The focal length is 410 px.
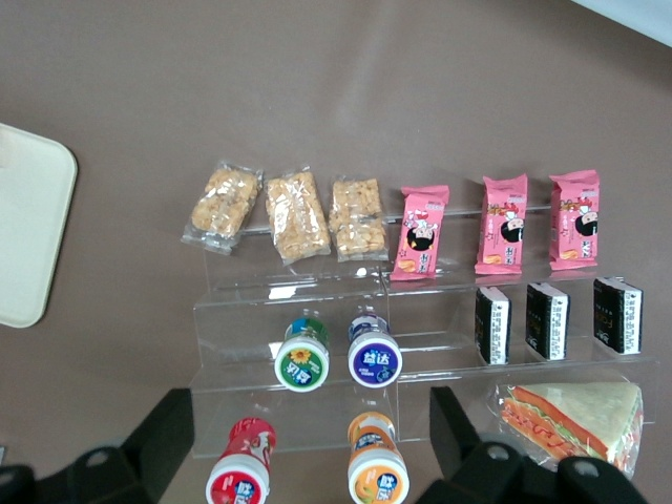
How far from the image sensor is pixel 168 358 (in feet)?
1.907

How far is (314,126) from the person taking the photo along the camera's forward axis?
0.538 metres

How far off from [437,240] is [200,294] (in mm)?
333

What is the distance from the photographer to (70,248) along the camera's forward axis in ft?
1.823

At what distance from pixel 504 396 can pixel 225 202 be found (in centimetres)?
40.6

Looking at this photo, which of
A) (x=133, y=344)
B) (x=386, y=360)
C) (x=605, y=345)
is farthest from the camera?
(x=133, y=344)

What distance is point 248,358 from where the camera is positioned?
58.4 centimetres

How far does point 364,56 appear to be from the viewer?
1.725 ft

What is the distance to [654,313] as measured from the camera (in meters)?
0.583

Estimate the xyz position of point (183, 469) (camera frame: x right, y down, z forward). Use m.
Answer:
(-0.238, 0.329, 0.608)

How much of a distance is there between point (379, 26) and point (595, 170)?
0.352 meters

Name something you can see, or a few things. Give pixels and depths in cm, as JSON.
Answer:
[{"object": "red-topped", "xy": [239, 478], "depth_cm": 35.9}, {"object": "blue-topped bottle", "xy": [375, 358], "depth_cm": 41.0}]

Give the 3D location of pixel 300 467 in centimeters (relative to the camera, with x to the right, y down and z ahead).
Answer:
(-6.0, 32.7, 61.0)

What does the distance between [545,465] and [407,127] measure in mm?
422

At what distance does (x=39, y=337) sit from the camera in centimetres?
57.3

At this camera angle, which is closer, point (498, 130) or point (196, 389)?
point (498, 130)

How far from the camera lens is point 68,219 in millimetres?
550

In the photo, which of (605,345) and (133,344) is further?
(133,344)
